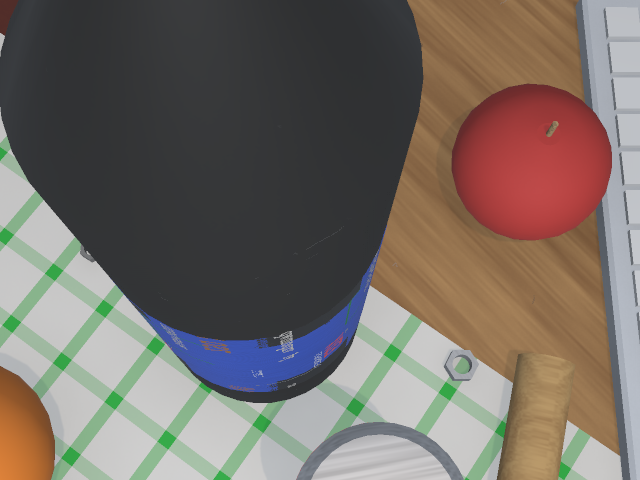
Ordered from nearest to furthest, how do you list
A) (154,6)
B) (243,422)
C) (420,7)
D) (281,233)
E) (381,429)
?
(154,6), (281,233), (381,429), (243,422), (420,7)

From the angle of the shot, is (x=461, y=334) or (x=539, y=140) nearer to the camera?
(x=539, y=140)

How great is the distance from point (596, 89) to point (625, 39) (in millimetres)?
32

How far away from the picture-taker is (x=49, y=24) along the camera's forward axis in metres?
0.150

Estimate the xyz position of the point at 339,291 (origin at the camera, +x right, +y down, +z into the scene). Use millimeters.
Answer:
(5, 14, 238)

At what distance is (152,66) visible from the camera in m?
0.141

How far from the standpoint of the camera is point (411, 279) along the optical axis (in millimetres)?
416

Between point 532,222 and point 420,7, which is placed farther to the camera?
point 420,7

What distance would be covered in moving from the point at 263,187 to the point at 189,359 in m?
0.164

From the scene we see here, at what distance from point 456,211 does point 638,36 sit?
0.406ft

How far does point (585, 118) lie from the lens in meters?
0.376

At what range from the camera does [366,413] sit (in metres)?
0.396

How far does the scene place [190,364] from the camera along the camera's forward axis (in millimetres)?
331

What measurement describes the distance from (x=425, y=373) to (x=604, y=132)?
0.427 ft

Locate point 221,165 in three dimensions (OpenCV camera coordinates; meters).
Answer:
(-0.017, -0.013, 0.155)

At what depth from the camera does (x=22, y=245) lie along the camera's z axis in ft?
1.364

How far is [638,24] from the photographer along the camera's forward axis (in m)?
0.437
